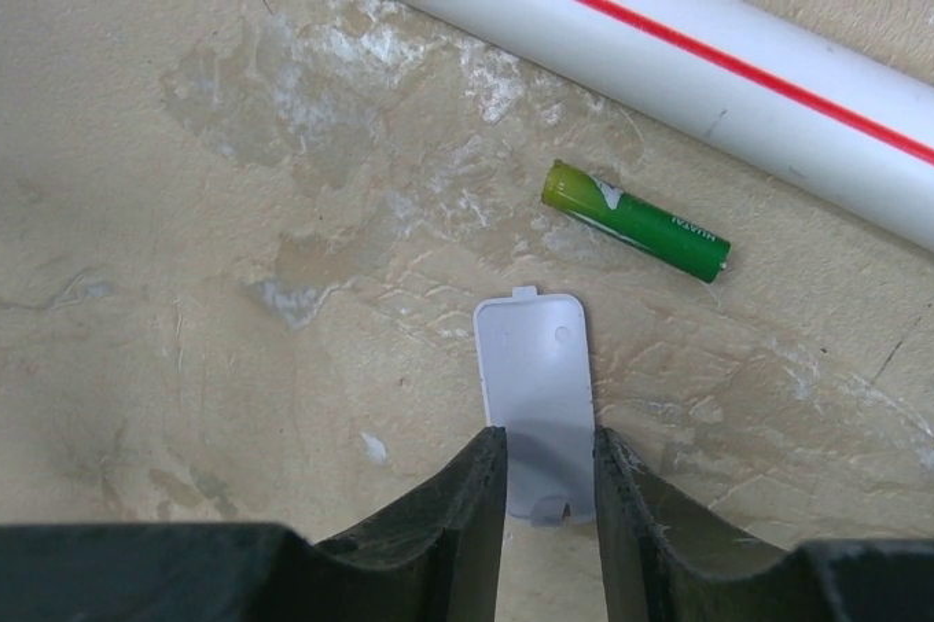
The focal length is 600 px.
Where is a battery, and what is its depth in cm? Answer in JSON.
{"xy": [676, 240], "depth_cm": 12.8}
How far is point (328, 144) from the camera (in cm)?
14.9
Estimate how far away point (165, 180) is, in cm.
16.1
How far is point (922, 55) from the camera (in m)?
0.12
